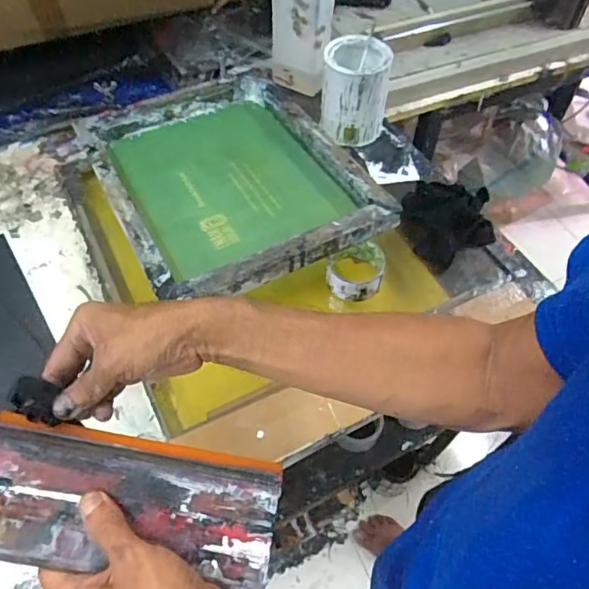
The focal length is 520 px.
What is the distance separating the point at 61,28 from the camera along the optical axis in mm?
867

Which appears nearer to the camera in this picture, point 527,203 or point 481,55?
point 481,55

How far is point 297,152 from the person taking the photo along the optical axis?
2.791ft

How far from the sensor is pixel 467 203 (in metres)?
0.779

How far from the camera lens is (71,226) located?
2.609 ft

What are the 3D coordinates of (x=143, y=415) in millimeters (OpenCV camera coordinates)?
(-185, 149, 633)

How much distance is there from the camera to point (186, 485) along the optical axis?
380mm

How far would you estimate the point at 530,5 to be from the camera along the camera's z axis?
1.081 m

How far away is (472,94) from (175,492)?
102.7 cm

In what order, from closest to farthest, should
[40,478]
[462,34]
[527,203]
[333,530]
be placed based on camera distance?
1. [40,478]
2. [462,34]
3. [333,530]
4. [527,203]

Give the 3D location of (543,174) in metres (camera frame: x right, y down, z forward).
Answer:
(0.833, -0.401, 1.726)

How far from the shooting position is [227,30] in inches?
43.46

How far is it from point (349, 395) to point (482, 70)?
3.091 feet

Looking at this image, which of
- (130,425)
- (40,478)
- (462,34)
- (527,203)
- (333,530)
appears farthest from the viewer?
(527,203)

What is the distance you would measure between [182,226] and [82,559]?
502mm

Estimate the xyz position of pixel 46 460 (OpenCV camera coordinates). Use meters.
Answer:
(-0.174, 0.116, 0.362)

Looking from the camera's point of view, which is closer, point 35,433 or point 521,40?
point 35,433

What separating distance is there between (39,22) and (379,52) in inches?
21.92

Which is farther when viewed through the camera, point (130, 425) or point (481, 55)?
point (481, 55)

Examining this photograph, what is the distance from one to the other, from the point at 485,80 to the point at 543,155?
26.41 inches

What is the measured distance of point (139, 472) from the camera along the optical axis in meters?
0.375

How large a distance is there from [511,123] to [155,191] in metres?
1.233

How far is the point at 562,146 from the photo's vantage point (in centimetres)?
163.2
